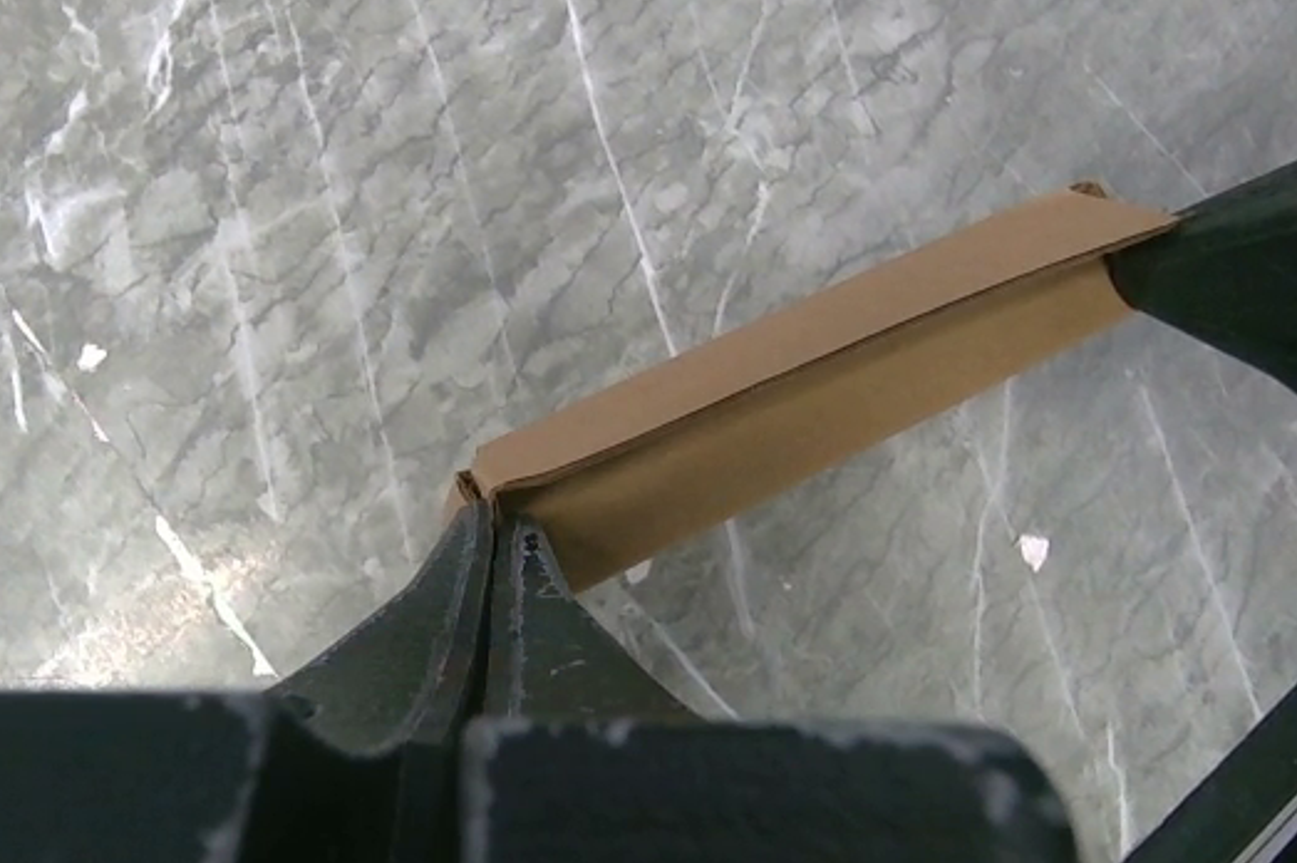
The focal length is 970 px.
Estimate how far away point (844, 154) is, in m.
0.27
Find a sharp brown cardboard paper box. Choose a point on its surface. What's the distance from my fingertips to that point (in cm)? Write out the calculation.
Where the fingertips would meet: pixel (506, 533), depth ~ 14.9 cm
Sharp brown cardboard paper box: pixel (715, 430), depth ~ 15.7 cm
Ahead = object depth - fingertip depth = 15.7 - 14.9 = 0.8 cm
Right of the fingertips ~ 3.3 cm
Down from the fingertips ~ -1.6 cm
Distance = sqrt(ahead**2 + right**2 + down**2) = sqrt(0.8**2 + 3.3**2 + (-1.6)**2) = 3.8 cm
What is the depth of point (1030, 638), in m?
0.25
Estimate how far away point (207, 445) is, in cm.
23.2
